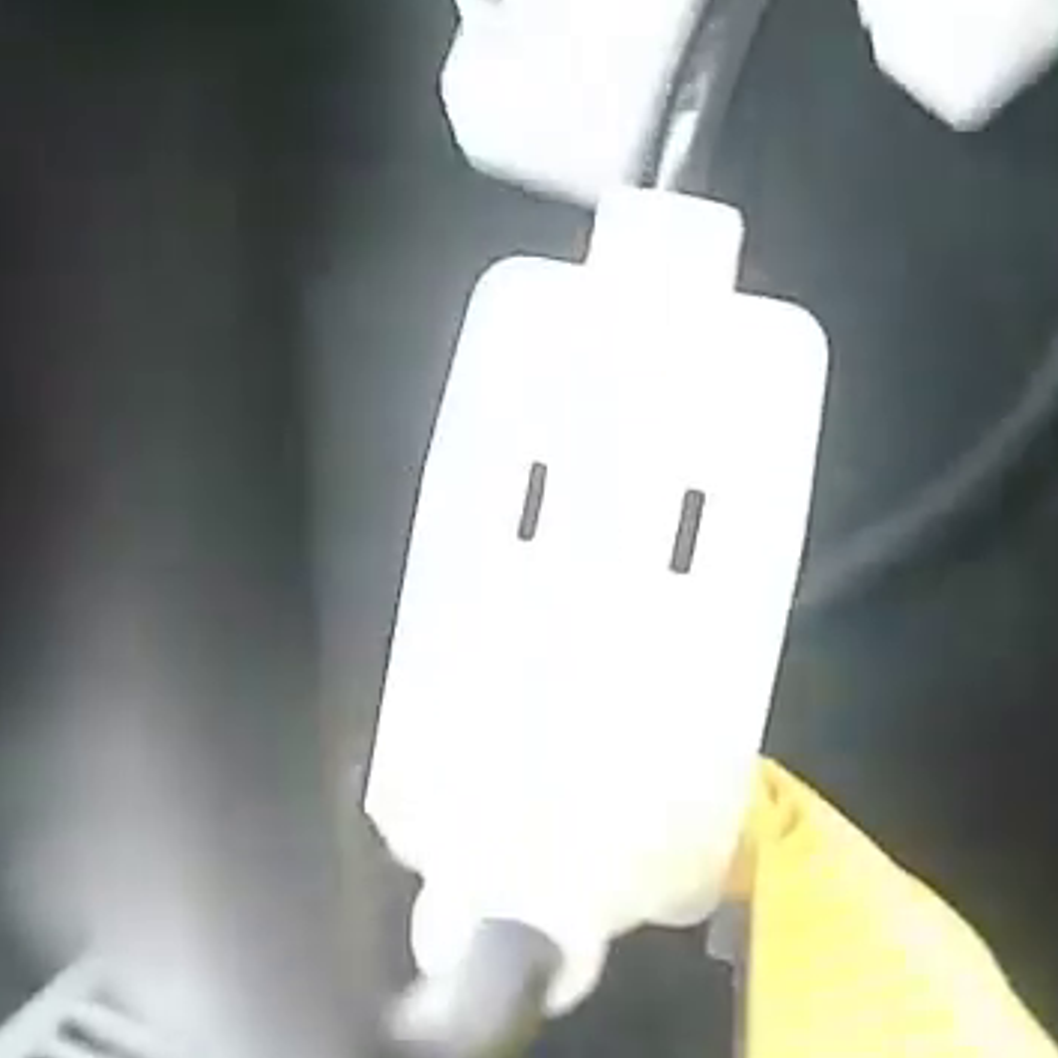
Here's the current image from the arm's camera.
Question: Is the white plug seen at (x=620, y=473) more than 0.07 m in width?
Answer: Nope

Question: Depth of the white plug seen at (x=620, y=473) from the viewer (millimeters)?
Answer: 112 mm

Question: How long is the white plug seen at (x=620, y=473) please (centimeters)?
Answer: 6.2 cm

